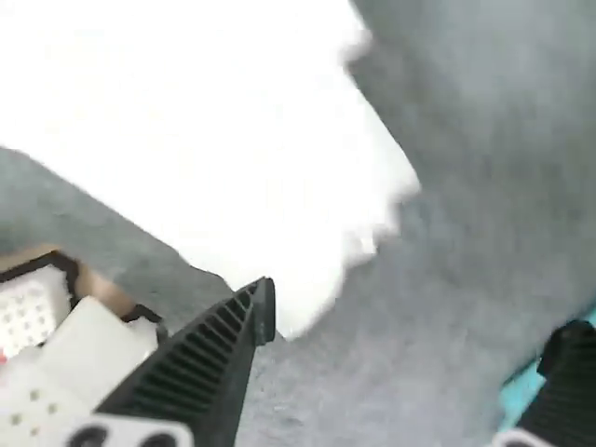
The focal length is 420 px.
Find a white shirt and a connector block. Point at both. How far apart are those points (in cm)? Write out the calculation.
White shirt: pixel (204, 121), depth ~ 18.6 cm
Connector block: pixel (55, 344), depth ~ 19.6 cm
Gap across the image ~ 12.4 cm
Depth gap = 19.6 - 18.6 = 1.0 cm
Straight-line distance = sqrt(gap across the image**2 + depth gap**2) = sqrt(12.4**2 + 1.0**2) = 12.4 cm
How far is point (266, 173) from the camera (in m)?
0.195
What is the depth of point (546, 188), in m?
0.190
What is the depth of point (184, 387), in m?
0.086
